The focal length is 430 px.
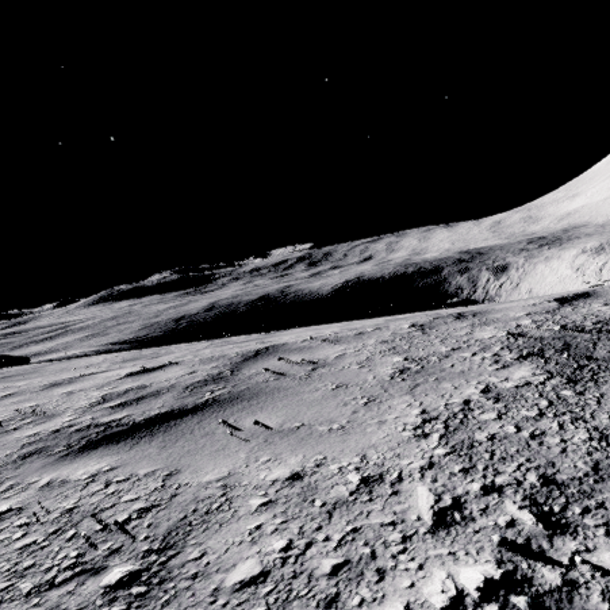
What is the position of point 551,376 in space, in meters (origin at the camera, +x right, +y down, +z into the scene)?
(1.16, 0.36, 2.14)

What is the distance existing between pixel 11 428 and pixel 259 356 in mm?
2022

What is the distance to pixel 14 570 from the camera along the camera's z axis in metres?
1.16

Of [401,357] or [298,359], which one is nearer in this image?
[401,357]

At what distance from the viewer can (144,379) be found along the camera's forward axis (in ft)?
12.4

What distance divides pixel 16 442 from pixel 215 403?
1.23 m

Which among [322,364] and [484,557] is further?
[322,364]

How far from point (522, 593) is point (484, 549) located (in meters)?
0.14

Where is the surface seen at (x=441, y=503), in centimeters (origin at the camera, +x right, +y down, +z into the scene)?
(38, 57, 121)

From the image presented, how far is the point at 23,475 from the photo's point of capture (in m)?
1.89

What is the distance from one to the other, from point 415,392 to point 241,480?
106 cm

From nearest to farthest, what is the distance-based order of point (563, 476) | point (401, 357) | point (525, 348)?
point (563, 476)
point (525, 348)
point (401, 357)

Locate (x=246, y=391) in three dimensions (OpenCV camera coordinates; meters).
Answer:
(-0.39, 0.58, 2.77)

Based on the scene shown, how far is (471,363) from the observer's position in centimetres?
259

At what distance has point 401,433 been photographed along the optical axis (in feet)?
5.69

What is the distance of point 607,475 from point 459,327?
252 centimetres

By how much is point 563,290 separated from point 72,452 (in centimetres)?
7677

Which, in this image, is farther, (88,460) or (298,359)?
(298,359)

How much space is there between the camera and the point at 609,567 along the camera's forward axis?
0.90 m

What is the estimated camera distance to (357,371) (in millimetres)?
2830

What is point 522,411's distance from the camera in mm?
1772

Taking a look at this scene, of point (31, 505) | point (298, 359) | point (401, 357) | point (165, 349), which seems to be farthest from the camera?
point (165, 349)

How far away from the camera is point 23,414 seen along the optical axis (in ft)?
10.4
